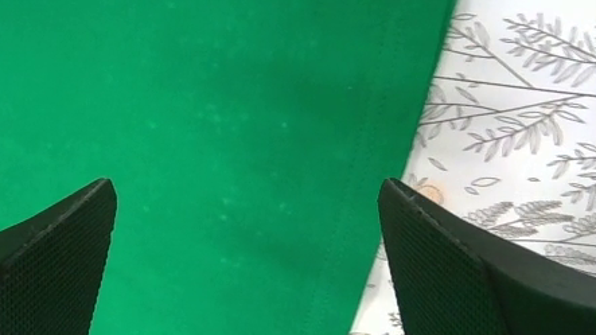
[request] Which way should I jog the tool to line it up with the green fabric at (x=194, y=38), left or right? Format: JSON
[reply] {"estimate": "left"}
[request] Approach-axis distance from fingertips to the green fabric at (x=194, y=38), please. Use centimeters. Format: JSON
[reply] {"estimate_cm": 9.3}
